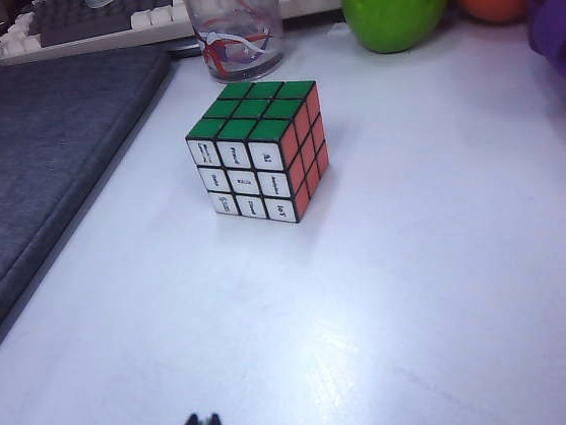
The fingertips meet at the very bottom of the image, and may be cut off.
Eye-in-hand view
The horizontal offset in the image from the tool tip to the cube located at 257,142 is 1.1 cm right.
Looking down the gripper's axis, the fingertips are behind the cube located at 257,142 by 16.3 cm.
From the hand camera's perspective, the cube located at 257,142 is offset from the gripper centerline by 0.3 cm up.
